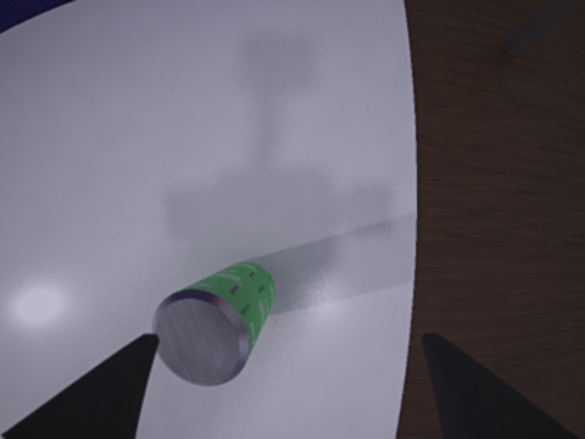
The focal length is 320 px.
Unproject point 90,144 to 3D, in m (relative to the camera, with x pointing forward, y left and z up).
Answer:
(0.289, 0.219, 0.080)

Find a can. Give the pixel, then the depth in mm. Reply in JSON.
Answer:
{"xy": [213, 323], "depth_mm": 142}

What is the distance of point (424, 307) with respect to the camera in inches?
45.09

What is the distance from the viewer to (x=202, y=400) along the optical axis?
0.28 meters

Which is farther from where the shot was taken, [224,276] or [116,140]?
[116,140]

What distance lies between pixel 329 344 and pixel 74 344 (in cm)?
28.5

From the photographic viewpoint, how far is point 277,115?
0.28 metres

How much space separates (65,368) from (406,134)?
0.46 meters

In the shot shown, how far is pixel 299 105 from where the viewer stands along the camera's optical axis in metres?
0.28

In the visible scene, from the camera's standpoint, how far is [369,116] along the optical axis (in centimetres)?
27.5

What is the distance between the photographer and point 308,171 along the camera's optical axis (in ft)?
0.91

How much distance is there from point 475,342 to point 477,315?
0.406 ft

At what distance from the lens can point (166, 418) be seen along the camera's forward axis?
0.911 feet

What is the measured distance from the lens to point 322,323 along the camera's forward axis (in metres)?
0.27

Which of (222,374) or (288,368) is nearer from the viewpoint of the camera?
(222,374)

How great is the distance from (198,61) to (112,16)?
15.8 centimetres

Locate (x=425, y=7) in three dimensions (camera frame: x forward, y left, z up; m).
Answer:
(1.175, -0.616, 1.006)

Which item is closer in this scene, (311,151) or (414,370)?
(311,151)
